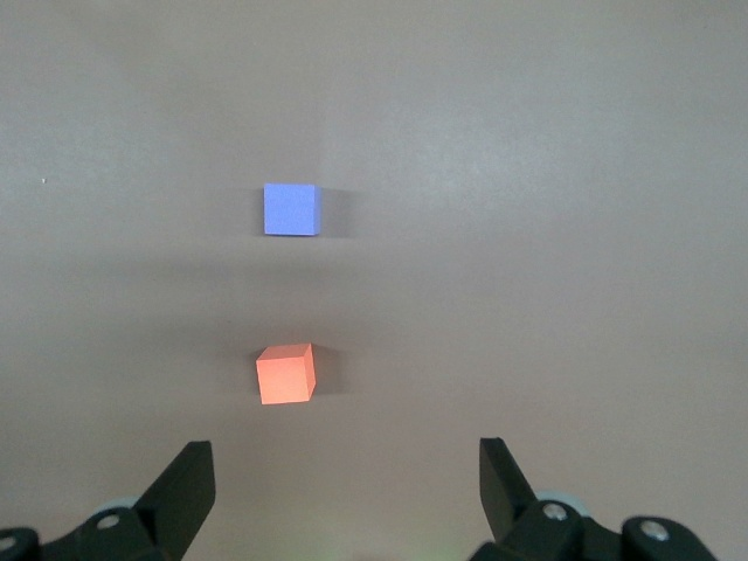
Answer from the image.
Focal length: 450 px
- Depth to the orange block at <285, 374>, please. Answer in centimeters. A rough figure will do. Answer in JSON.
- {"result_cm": 58}
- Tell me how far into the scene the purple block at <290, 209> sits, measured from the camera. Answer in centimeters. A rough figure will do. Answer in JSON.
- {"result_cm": 54}
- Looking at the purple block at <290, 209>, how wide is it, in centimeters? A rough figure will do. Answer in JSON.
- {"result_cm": 7}
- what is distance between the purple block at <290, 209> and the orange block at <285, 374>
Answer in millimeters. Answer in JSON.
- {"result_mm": 209}
